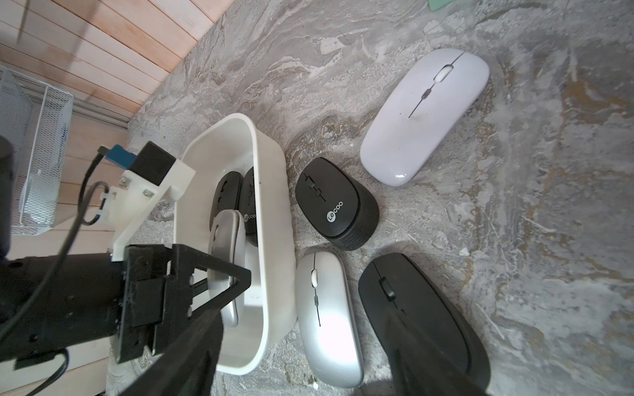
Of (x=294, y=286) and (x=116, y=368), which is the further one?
(x=116, y=368)

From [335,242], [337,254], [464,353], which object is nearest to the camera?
[464,353]

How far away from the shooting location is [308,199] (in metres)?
0.229

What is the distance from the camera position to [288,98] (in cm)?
30.0

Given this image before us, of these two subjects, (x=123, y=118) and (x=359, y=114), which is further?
(x=123, y=118)

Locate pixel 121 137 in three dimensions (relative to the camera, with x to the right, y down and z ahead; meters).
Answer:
(-0.568, -0.167, 0.690)

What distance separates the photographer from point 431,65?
0.590 feet

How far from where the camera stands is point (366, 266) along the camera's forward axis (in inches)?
8.28

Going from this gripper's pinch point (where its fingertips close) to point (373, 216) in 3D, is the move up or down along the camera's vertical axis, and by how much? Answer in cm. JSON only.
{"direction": "up", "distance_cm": 3.3}

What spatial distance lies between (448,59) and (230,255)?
0.238 metres

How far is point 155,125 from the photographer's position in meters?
0.568

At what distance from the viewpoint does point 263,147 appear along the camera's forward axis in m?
0.238

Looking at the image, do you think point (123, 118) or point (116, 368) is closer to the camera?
point (116, 368)

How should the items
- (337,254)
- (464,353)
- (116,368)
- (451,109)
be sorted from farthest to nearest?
(116,368) > (337,254) > (451,109) > (464,353)

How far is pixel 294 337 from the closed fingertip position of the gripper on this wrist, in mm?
179

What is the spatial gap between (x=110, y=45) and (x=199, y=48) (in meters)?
0.213

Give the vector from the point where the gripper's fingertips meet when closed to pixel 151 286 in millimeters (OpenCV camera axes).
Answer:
(-102, 6, 51)

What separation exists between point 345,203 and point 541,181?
0.438 feet

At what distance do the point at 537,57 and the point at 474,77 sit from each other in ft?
0.144

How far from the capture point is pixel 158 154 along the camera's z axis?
18.9cm

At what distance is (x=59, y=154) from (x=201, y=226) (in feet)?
1.575

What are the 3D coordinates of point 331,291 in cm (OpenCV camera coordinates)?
(2.5, 8.2, 20.3)

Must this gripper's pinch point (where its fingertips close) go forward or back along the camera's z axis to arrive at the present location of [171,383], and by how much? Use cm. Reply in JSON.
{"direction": "back", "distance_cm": 3.4}

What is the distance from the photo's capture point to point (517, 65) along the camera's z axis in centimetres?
16.5

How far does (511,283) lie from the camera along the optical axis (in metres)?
0.151

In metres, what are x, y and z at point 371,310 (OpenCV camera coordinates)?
(0.055, 0.088, 0.181)

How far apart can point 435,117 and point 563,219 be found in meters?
0.100
